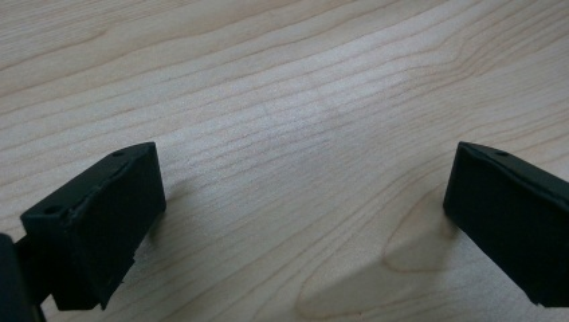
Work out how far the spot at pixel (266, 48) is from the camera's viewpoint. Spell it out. Twelve centimetres
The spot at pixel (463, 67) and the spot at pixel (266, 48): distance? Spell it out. Eight centimetres
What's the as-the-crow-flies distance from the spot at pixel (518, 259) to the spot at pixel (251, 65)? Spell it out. Ten centimetres
